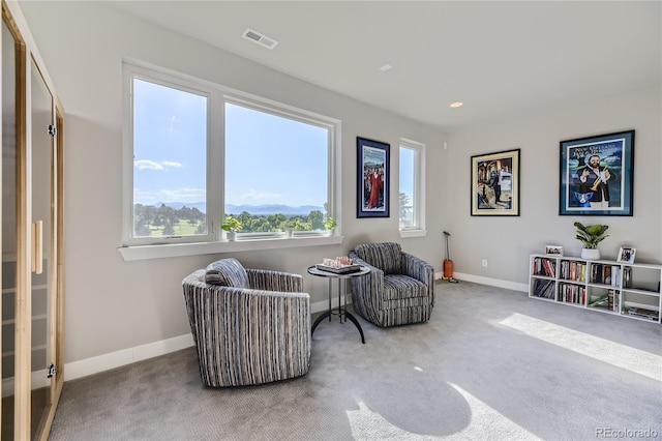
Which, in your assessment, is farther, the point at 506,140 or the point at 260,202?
the point at 506,140

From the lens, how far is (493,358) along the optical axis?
235 centimetres

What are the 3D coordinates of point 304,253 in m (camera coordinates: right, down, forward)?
(-0.31, 0.38, 3.36)

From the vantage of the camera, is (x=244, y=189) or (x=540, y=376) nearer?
(x=540, y=376)

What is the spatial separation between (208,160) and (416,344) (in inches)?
100

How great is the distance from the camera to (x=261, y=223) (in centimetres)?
311

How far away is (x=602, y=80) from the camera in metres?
3.25

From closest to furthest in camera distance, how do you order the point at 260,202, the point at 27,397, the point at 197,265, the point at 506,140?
the point at 27,397 < the point at 197,265 < the point at 260,202 < the point at 506,140

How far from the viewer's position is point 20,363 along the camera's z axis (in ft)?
3.69

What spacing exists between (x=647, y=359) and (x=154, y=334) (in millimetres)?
4004

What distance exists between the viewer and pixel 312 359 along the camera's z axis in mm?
2320

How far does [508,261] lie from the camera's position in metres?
4.61

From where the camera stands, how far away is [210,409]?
173 centimetres

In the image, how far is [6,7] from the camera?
0.96 meters

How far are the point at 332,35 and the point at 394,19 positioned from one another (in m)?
0.53

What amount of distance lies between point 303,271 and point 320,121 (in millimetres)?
1847

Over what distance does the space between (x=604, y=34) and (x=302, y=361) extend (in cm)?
357

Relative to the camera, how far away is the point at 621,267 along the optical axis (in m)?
3.42

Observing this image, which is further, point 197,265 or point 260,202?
point 260,202

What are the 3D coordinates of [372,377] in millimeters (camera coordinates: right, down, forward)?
(300, 1121, 2074)

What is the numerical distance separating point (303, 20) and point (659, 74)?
3832 millimetres

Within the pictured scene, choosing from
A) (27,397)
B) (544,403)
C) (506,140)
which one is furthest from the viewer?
(506,140)

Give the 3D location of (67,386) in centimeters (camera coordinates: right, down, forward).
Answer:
(-177, 111, 194)
